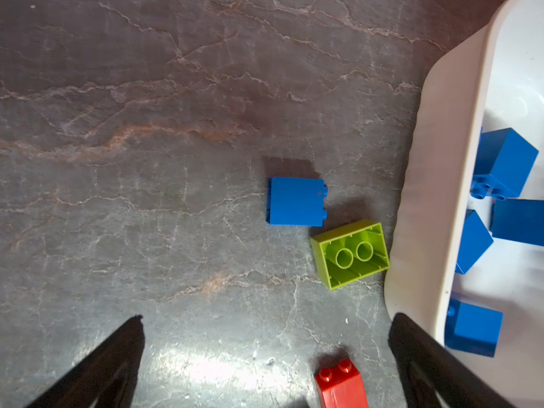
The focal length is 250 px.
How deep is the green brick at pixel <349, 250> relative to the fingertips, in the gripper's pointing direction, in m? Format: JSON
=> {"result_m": 0.075}
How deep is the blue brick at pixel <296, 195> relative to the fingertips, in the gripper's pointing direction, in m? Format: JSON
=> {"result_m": 0.091}
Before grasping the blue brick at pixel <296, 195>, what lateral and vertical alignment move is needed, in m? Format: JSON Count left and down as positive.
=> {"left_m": -0.022, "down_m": -0.005}
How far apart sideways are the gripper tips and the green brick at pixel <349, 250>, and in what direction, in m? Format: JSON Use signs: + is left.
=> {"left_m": -0.059}
